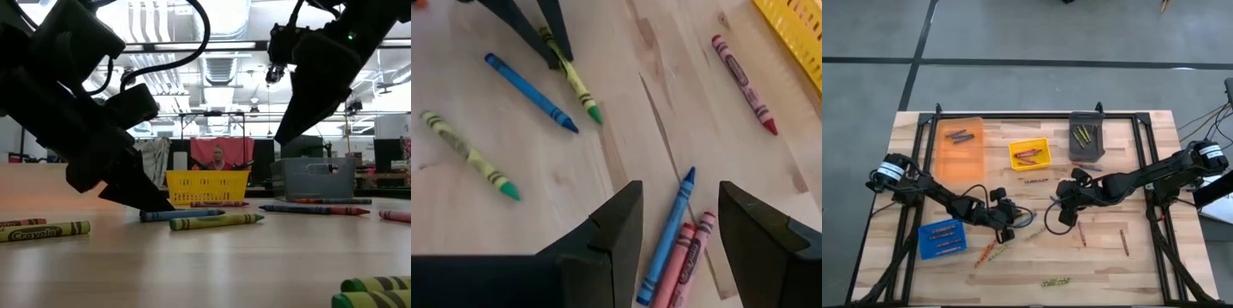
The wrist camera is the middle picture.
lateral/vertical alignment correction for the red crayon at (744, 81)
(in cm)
5.4 cm right, 2.8 cm up
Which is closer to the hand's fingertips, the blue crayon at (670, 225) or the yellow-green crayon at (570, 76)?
the blue crayon
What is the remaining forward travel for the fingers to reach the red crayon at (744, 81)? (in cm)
approx. 12.6 cm
